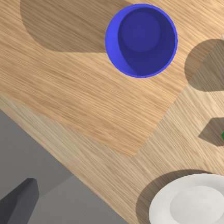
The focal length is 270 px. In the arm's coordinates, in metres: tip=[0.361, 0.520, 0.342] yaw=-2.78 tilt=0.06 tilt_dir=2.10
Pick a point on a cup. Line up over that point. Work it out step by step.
Cup: pixel (141, 40)
Where the gripper would land: (140, 41)
Error right in the image: about 0.003 m
Error up in the image: about 0.001 m
Image right, in the arm's axes = (cos(yaw), sin(yaw)) = (cos(-2.78), sin(-2.78)) = (-0.935, -0.354)
Image up, in the arm's axes = (-sin(yaw), cos(yaw)) = (0.354, -0.935)
Move = error right * image right + error up * image up = 0.003 * (-0.935, -0.354) + 0.001 * (0.354, -0.935) = (-0.002, -0.002) m
Target = tip + move = (0.361, 0.520) + (-0.002, -0.002) = (0.359, 0.518) m
Length of the move = sqrt((-0.002)^2 + (-0.002)^2) = 0.003 m
Lined up already (within 0.02 m)? 0.003 < 0.02, so yes
